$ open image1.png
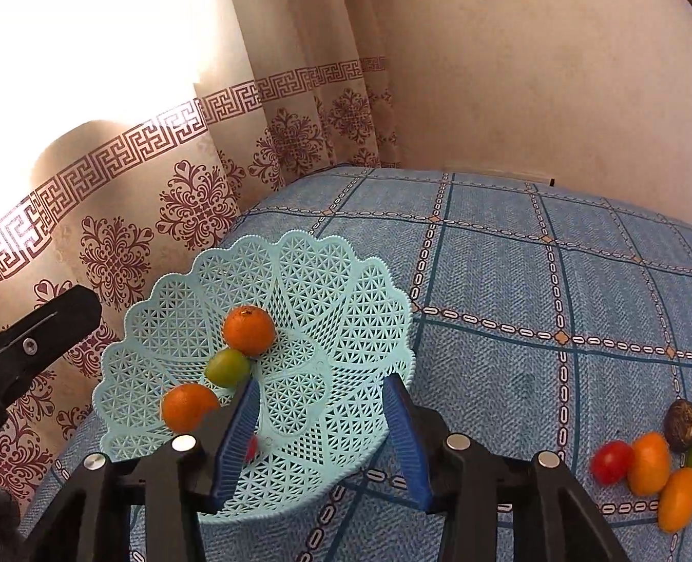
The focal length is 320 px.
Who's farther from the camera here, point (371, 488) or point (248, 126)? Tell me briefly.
The more distant is point (248, 126).
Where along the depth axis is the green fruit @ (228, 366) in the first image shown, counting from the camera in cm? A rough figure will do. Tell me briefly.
Looks like 20 cm.
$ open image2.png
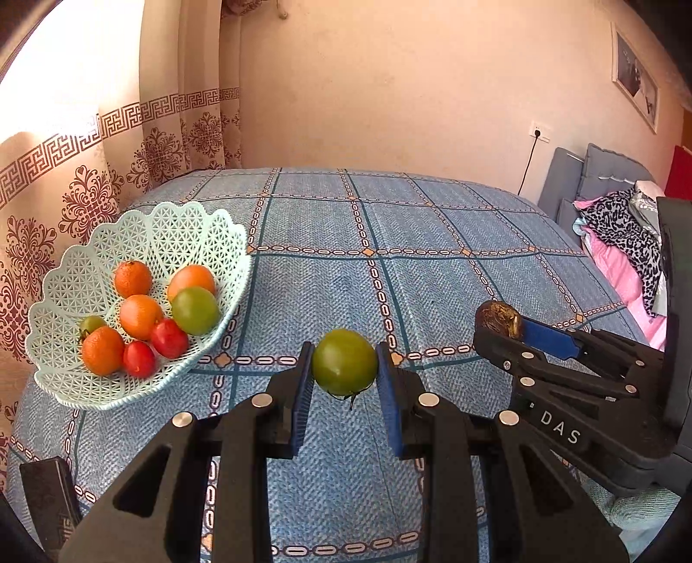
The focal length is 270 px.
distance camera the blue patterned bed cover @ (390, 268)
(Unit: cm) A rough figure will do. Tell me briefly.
Its depth is about 27 cm.
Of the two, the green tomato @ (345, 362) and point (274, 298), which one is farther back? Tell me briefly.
I'd go with point (274, 298).
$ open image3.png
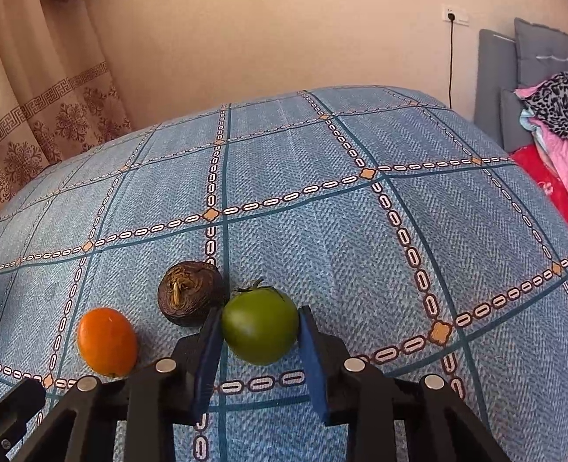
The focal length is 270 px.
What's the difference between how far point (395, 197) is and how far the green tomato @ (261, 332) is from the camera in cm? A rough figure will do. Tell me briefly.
Roughly 8 cm.
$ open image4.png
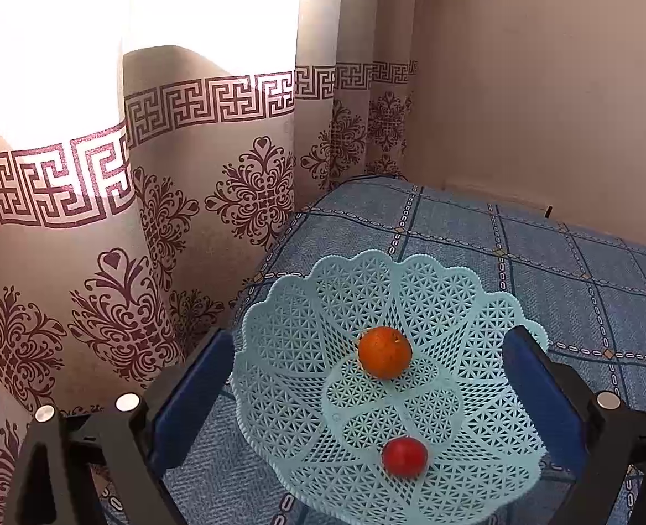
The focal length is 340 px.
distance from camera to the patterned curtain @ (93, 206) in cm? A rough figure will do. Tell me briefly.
I'd say 16 cm.
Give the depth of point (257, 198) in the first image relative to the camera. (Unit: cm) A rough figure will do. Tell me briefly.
50 cm or so.
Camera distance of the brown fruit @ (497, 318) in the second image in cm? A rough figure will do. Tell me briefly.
Around 15 cm.
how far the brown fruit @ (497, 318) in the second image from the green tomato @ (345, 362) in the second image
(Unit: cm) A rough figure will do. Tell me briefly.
That's roughly 11 cm.
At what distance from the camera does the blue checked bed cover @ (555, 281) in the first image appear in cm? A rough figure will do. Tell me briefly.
About 24 cm from the camera.
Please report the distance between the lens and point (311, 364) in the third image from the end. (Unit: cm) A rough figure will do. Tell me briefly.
The depth is 11 cm.
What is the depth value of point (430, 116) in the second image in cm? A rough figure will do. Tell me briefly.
Around 99 cm.
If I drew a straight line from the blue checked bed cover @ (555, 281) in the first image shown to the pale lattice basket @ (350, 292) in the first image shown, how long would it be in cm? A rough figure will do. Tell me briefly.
I'd say 19 cm.
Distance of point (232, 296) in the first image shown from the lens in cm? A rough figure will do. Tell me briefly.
Roughly 26 cm.
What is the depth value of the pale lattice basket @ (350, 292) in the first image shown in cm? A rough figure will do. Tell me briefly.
Depth: 23 cm.
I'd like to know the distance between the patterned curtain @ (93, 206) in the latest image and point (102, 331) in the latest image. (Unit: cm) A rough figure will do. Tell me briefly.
Roughly 10 cm.
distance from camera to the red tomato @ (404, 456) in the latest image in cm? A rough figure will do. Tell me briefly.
About 18 cm.
